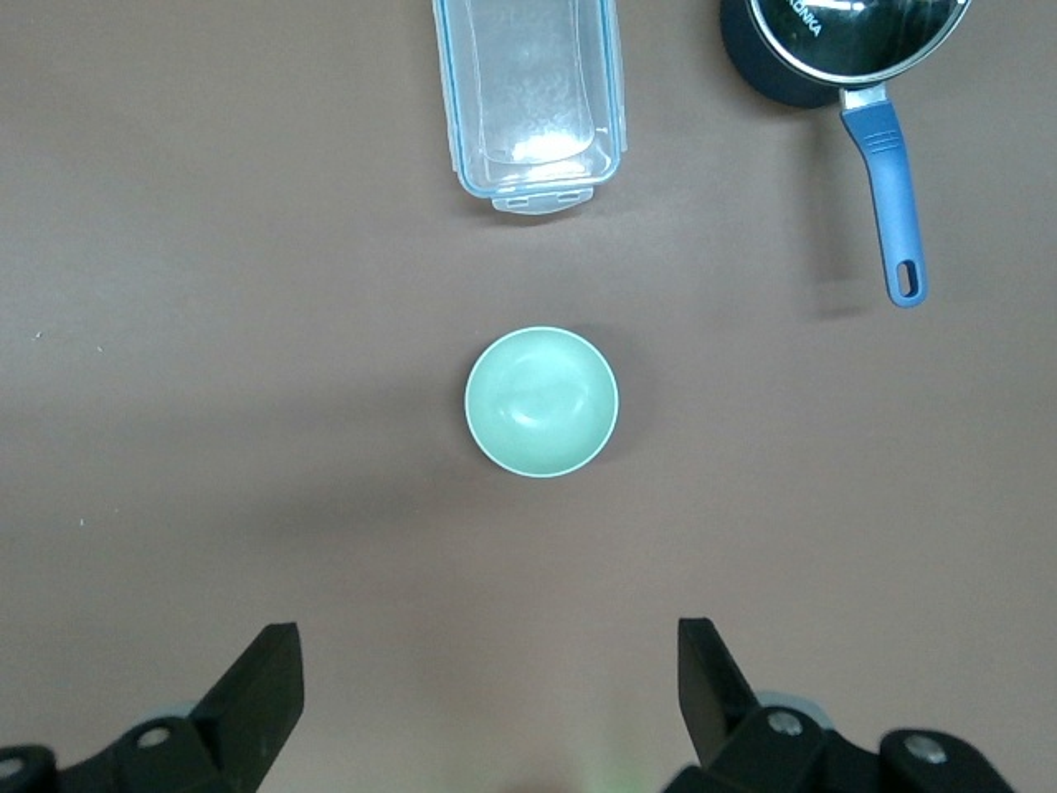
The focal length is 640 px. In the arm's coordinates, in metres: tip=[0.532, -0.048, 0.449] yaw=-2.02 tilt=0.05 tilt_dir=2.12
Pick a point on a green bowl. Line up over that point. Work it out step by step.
Green bowl: pixel (540, 389)
Where the gripper would land: (530, 386)
Offset right in the picture ≈ 0.010 m
Offset up in the picture ≈ -0.002 m
Picture right, in the arm's axes = (cos(yaw), sin(yaw)) = (cos(-2.02), sin(-2.02)) = (-0.434, -0.901)
Picture up, in the arm's axes = (-sin(yaw), cos(yaw)) = (0.901, -0.434)
Move = offset right × picture right + offset up × picture up = 0.010 × (-0.434, -0.901) + (-0.002) × (0.901, -0.434) = (-0.006, -0.008) m
Goal = tip + move = (0.532, -0.048) + (-0.006, -0.008) = (0.526, -0.056) m
Distance to move = √((-0.006)² + (-0.008)²) = 0.010 m
Already lined up (within 0.02 m)? 0.010 < 0.02, so yes
